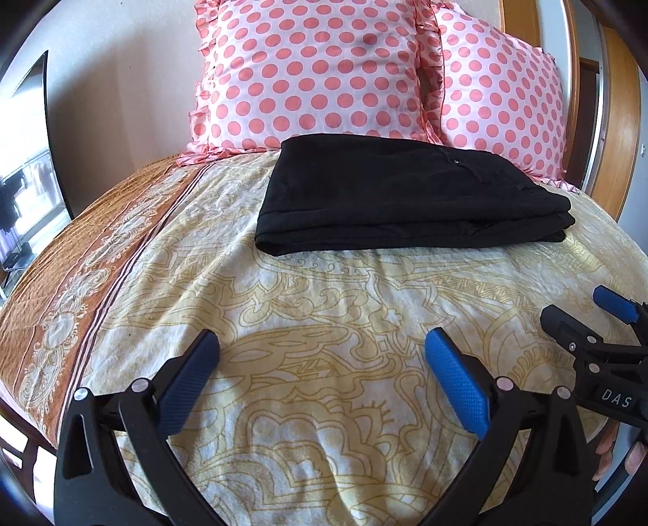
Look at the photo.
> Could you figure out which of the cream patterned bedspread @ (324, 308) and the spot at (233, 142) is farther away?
spot at (233, 142)
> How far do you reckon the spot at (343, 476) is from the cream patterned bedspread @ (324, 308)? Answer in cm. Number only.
8.4
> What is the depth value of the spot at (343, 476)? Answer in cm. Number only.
6.7
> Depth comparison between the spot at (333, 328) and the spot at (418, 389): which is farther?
spot at (333, 328)
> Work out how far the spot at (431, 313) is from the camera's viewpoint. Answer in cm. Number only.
12.6
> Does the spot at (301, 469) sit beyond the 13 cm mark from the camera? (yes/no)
no
